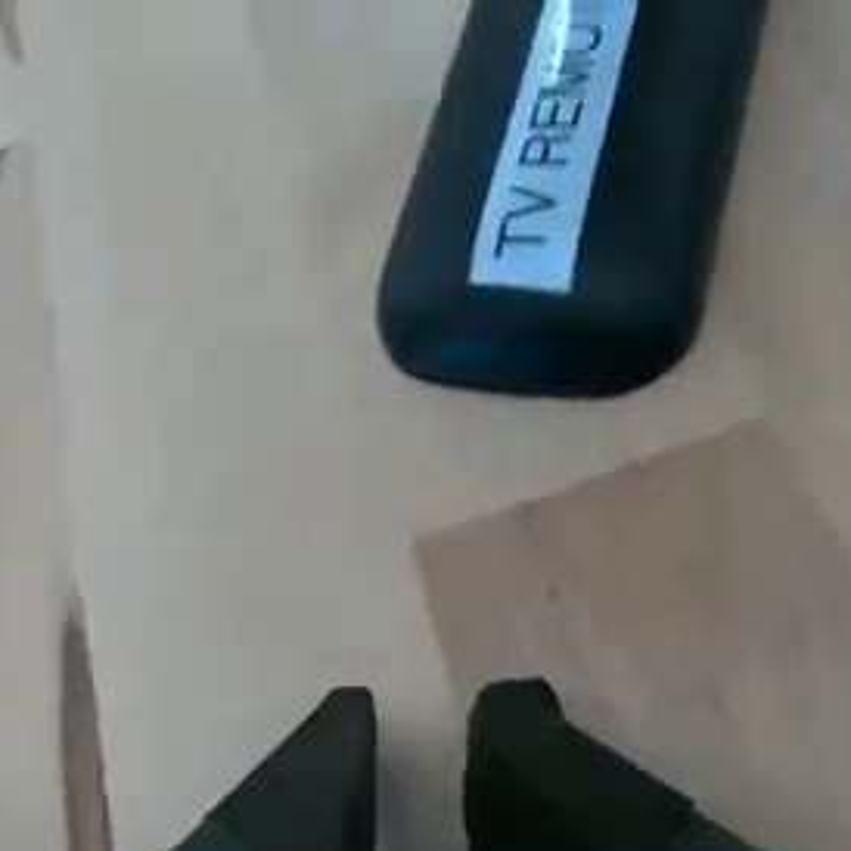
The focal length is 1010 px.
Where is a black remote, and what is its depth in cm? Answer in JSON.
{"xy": [551, 253], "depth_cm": 11.7}
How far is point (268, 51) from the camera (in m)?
0.161
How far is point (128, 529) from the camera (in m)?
0.132
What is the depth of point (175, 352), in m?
0.142
